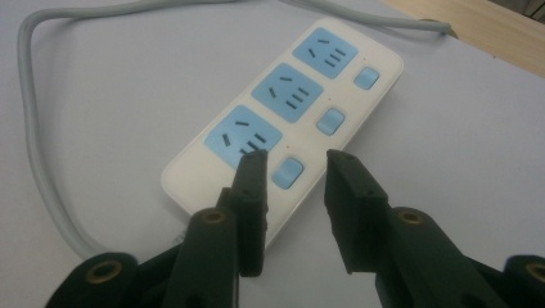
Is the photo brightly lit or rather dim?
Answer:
The photo is rather dim, with soft, muted light.
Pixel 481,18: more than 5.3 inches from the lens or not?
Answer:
Yes.
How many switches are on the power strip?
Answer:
There are three switches on the power strip.
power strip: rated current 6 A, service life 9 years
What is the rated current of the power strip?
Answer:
6 A
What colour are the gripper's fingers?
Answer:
The gripper's fingers are black.
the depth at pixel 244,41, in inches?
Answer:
The camera is 9.0 inches from pixel 244,41.
